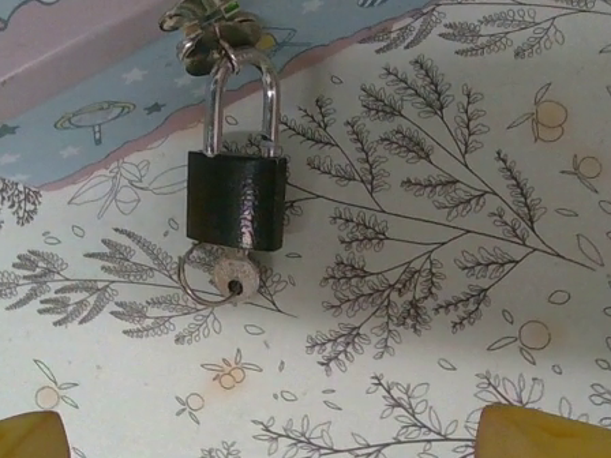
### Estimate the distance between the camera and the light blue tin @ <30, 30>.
4.3 inches

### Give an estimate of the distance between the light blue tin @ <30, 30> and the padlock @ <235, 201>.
2.8 inches

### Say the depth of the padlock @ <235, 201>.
6.2 inches

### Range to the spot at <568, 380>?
6.5 inches

